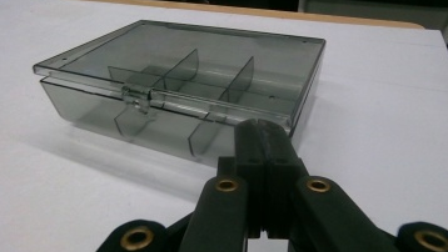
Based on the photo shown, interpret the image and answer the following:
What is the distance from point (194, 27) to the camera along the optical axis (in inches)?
10.07

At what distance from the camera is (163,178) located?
180 mm

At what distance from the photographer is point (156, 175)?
183 mm

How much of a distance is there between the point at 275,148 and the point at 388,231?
107 mm

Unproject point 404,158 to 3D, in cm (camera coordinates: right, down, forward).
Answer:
(12.6, 2.3, 18.2)

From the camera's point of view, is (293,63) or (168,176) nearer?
(168,176)

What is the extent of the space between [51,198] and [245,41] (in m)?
0.188

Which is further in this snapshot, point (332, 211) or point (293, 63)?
point (293, 63)

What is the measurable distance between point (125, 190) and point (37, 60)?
0.841 feet

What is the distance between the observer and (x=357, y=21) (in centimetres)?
42.3

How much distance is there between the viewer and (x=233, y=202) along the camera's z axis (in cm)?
6.4

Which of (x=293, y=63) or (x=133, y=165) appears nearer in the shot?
(x=133, y=165)

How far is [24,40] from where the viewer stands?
15.30 inches

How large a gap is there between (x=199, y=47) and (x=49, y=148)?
0.500 ft

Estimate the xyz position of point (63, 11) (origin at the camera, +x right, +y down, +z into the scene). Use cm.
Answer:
(-28.0, -19.9, 48.9)

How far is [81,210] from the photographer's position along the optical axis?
164 millimetres

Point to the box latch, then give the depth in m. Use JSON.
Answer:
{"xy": [135, 97], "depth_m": 0.161}

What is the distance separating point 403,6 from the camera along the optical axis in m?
1.343
